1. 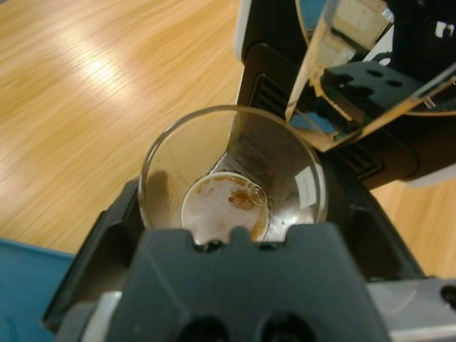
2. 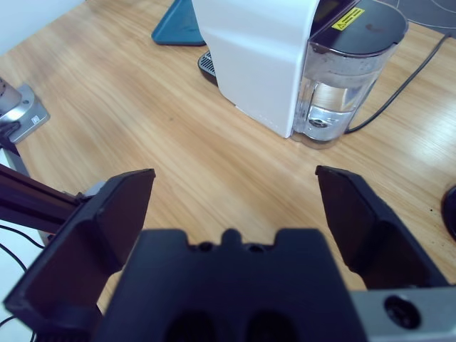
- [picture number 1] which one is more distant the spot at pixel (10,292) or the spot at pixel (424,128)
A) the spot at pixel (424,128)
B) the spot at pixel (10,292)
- B
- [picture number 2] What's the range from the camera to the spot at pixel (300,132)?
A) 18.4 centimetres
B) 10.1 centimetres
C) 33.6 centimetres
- C
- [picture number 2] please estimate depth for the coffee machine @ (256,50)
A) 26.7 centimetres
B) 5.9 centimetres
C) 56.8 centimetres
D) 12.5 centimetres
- A
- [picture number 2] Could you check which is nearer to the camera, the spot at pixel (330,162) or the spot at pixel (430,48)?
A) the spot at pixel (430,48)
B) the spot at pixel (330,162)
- B
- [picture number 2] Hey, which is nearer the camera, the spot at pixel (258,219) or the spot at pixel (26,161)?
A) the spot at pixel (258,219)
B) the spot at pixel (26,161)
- A
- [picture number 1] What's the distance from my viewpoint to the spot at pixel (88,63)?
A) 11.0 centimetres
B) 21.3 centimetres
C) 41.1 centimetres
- B
